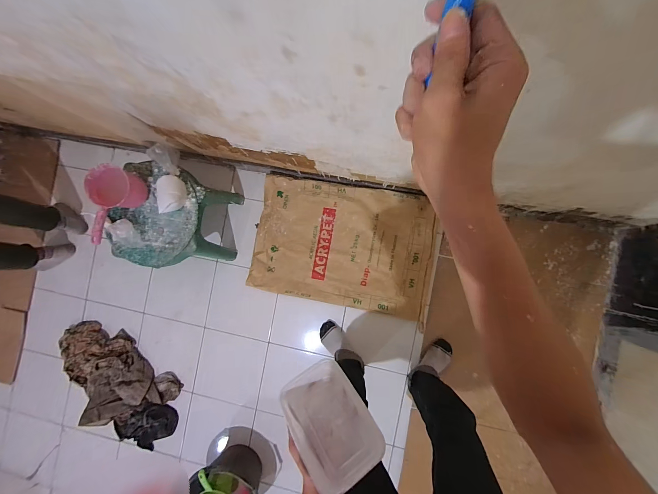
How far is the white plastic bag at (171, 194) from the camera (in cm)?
95.9
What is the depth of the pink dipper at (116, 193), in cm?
94.0
